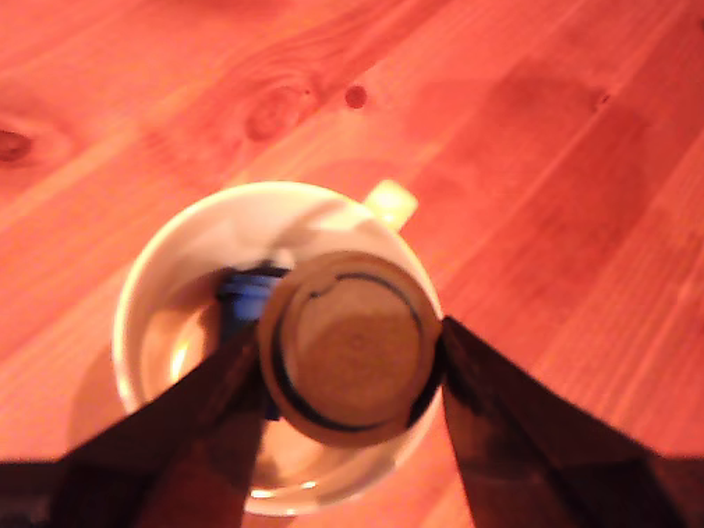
The span of the coffee capsule from edge to edge is three centimetres.
The depth at the coffee capsule is eleven centimetres.
